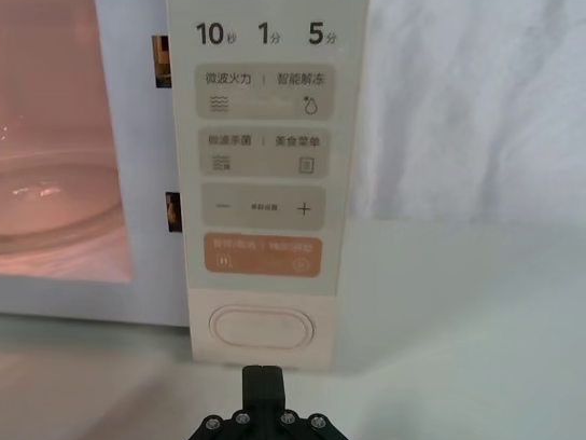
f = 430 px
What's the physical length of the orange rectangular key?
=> around 0.059 m
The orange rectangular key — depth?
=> around 0.214 m
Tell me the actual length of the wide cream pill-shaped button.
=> around 0.057 m
